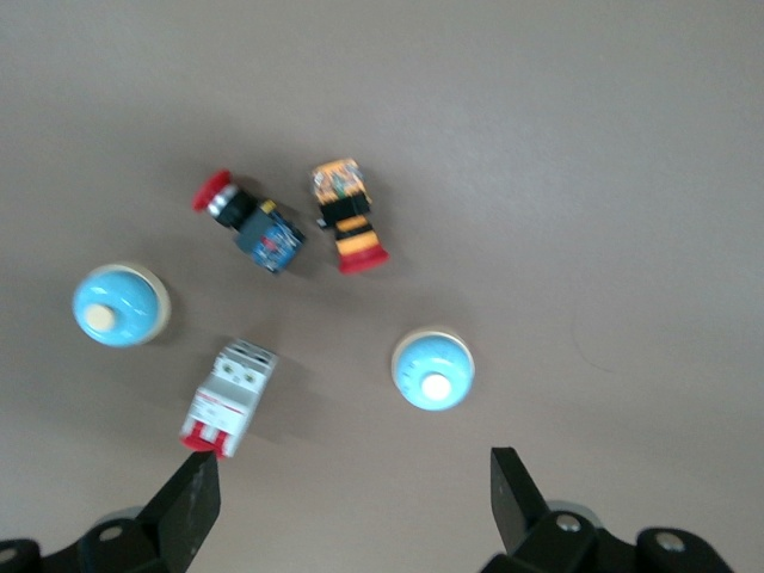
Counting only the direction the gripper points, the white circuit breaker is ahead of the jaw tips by 6 inches.
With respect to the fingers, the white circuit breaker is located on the left.
